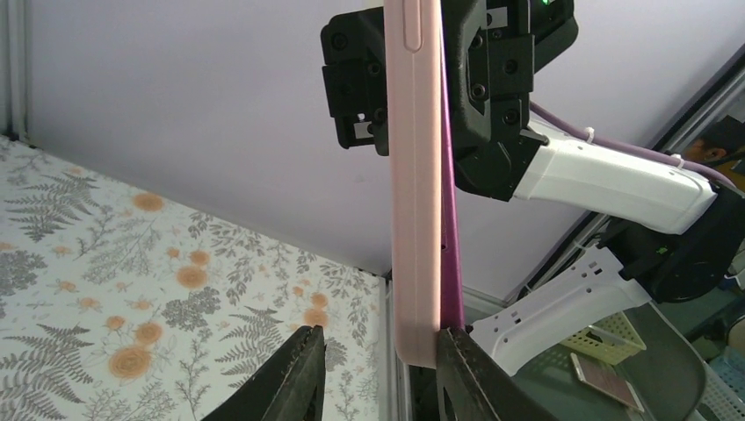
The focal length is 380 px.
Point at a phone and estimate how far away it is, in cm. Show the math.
Position in the image: (596, 376)
Opposite edges: (573, 364), (638, 398)
Size in the image = √((638 − 573)² + (398 − 364)²) = 73 px
Real size ≈ 16.0 cm
Distance from the camera = focal length × real size ÷ size in the image = 380 × 16.0 ÷ 73 = 83.3 cm
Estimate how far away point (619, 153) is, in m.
0.320
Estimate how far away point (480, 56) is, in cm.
18.2
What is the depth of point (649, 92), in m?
0.614
